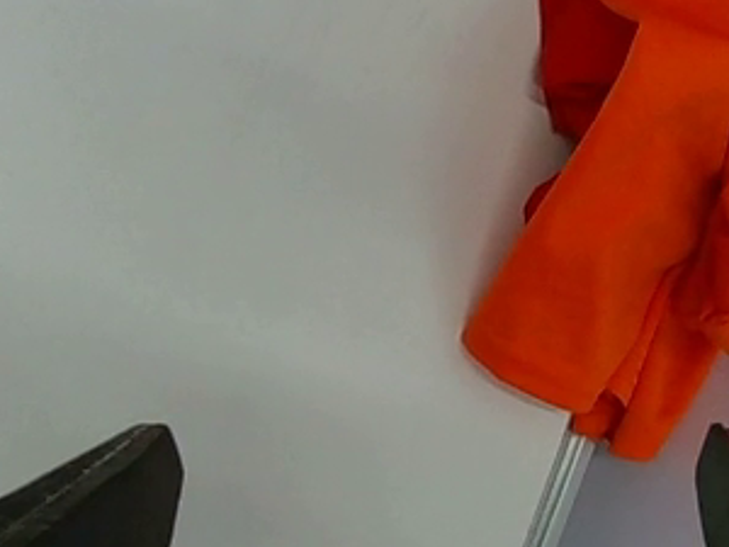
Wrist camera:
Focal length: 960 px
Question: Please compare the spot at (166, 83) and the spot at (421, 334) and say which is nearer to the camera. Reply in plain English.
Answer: Between the spot at (166, 83) and the spot at (421, 334), the lens is nearest to the spot at (166, 83).

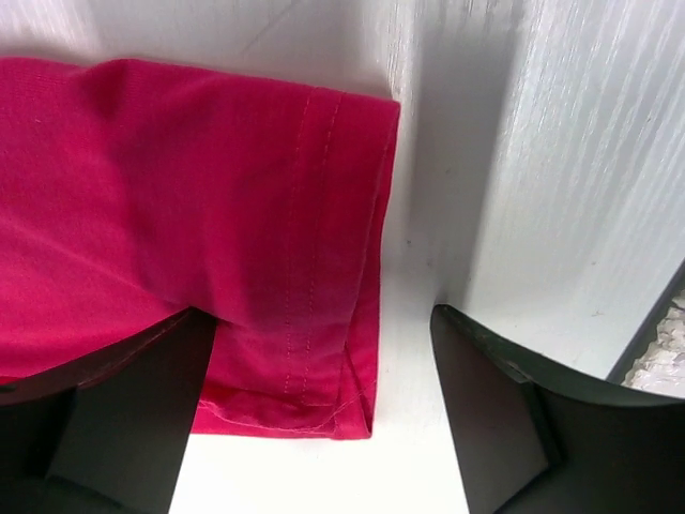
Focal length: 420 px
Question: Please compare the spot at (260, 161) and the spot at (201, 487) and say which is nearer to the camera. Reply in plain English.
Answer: Between the spot at (260, 161) and the spot at (201, 487), the lens is nearest to the spot at (260, 161).

